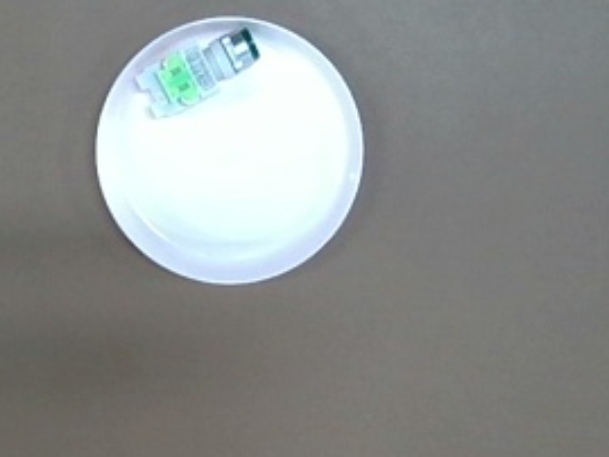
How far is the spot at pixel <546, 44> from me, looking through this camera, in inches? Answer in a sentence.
The camera sees the spot at pixel <546, 44> at a depth of 24.6 inches.
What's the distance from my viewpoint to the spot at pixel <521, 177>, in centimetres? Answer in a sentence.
Looking through the camera, the spot at pixel <521, 177> is about 63.8 centimetres away.
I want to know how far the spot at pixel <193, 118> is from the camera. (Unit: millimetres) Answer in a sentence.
The z-distance from the camera to the spot at pixel <193, 118> is 610 millimetres.
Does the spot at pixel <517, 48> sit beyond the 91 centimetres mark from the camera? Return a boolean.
False
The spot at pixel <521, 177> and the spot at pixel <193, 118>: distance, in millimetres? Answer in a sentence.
The Euclidean distance from the spot at pixel <521, 177> to the spot at pixel <193, 118> measures 235 millimetres.
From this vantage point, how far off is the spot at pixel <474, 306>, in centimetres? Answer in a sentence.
The z-distance from the camera to the spot at pixel <474, 306> is 65.0 centimetres.
